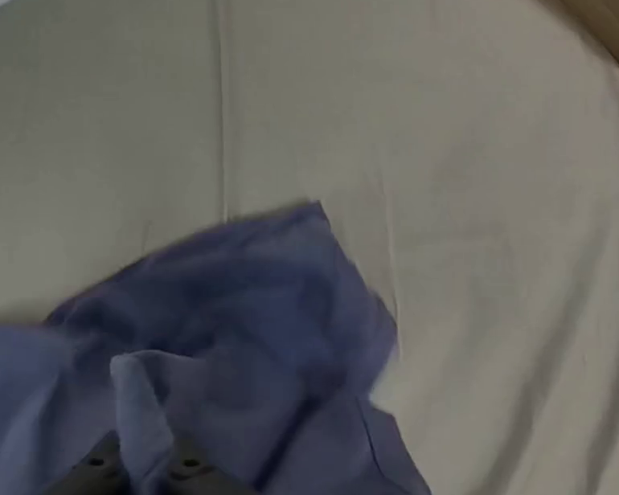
The photo places the point at column 504, row 177 at a depth of 29.0 centimetres.
Relative to the camera, the point at column 186, row 156 sits at a depth of 32.1 centimetres.
From the viewpoint of this photo, the point at column 464, row 92 is 32.3 centimetres away.
Weighing the point at column 43, row 132 against the point at column 471, row 436 for camera distance, the nearer is the point at column 471, row 436.
